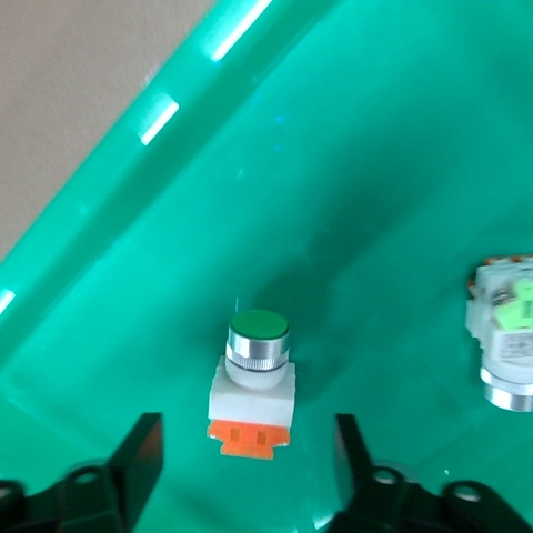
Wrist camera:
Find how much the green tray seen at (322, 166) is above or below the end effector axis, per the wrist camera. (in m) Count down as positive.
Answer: -0.104
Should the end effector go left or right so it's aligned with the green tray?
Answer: right
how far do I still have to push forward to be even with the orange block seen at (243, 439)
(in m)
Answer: 0.026
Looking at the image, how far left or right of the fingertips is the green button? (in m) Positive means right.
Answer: 0.003
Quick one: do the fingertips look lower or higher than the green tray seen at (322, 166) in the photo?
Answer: lower
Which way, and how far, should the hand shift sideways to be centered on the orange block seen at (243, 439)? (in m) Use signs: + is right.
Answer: -0.004
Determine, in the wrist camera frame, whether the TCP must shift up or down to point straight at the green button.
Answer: up
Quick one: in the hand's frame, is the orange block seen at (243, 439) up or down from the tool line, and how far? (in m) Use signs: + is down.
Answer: 0.015
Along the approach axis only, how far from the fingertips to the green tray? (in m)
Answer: 0.022
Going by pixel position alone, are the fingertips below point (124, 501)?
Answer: no
